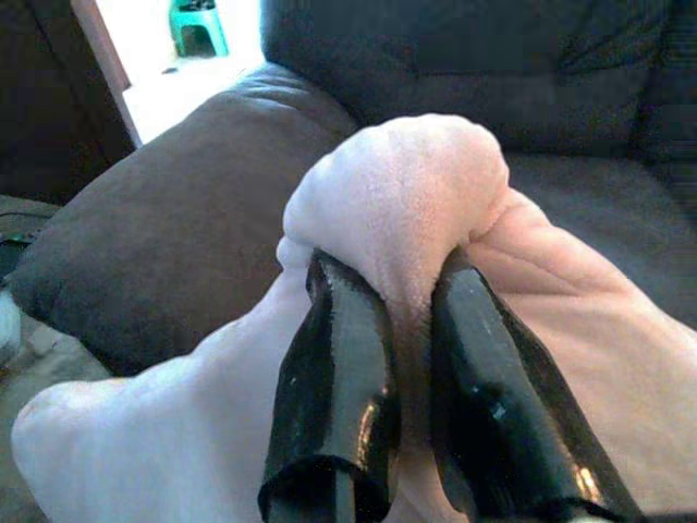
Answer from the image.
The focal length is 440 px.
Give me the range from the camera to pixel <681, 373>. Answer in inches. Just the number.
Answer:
3.6
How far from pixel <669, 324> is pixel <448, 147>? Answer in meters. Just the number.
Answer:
0.066
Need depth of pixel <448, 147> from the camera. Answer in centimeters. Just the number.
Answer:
8.2
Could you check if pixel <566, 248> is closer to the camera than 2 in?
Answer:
no
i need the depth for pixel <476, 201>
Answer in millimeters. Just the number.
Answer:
90
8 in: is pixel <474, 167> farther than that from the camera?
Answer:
no
